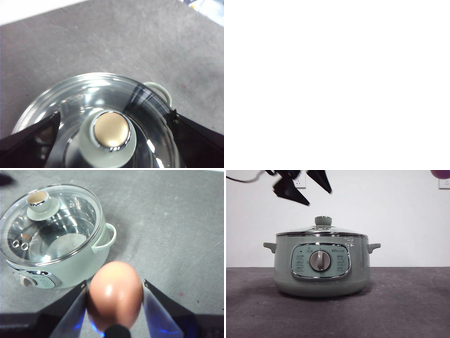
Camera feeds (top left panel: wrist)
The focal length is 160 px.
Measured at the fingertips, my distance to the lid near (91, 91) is 7 inches.
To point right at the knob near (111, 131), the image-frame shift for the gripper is down.
